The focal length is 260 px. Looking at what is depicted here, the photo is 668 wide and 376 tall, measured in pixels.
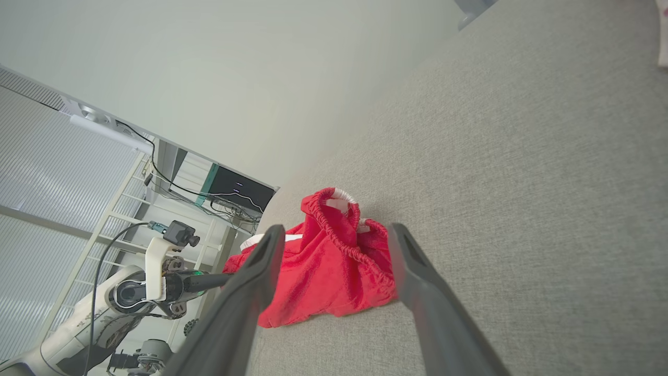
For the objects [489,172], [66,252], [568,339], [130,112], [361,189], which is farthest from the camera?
[66,252]

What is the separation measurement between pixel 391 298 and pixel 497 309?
0.076m

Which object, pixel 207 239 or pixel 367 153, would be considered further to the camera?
pixel 207 239

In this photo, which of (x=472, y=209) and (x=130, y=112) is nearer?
(x=472, y=209)

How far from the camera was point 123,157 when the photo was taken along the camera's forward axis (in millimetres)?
1904

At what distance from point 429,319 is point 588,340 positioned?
0.102 metres

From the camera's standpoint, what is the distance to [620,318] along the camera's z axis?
0.341 feet

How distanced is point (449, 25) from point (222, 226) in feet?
7.231

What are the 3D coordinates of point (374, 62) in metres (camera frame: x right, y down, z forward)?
(0.098, -0.356, 0.622)

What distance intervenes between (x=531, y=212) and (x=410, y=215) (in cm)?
9.3

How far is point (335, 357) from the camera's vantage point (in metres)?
0.247

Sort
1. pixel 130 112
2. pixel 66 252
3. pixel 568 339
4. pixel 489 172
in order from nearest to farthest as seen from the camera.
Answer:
1. pixel 568 339
2. pixel 489 172
3. pixel 130 112
4. pixel 66 252

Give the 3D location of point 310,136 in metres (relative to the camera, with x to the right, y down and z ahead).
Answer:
(-0.081, -0.246, 0.869)

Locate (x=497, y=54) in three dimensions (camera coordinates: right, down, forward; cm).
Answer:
(14.4, -13.7, 22.1)

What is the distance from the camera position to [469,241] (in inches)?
6.82

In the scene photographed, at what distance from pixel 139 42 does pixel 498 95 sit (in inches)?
33.10

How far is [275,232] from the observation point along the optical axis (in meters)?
0.101

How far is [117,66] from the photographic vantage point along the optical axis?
0.693m

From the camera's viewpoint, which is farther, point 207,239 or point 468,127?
point 207,239

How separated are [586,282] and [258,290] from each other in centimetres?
14.9

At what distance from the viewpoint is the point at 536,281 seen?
0.135m

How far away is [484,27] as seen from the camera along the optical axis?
0.844 ft

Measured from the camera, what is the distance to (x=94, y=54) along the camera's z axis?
26.31 inches
